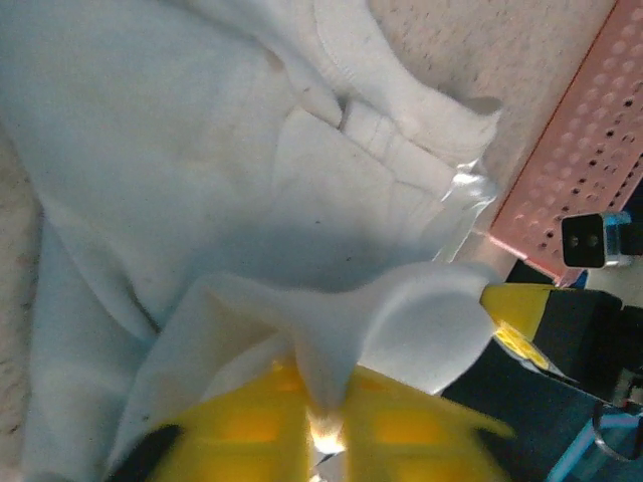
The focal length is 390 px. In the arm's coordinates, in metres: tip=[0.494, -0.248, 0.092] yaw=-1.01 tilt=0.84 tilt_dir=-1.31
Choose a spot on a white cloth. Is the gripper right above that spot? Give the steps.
White cloth: at (193, 153)
Spot straight below the gripper: (175, 251)
Error right in the picture ≈ 0.015 m
Error up in the picture ≈ 0.030 m
Picture right, in the arm's axes = (cos(yaw), sin(yaw)) = (cos(-1.01), sin(-1.01)) = (0.532, -0.847)
Picture up, in the arm's axes = (-sin(yaw), cos(yaw)) = (0.847, 0.532)
Move = error right * picture right + error up * picture up = 0.015 * (0.532, -0.847) + 0.030 * (0.847, 0.532) = (0.033, 0.003) m
New position = tip + move = (0.494, -0.248) + (0.033, 0.003) = (0.527, -0.245) m
Distance to move = sqrt(0.033^2 + 0.003^2) = 0.033 m
Lined up (within 0.02 m)? 0.033 >= 0.02, so no
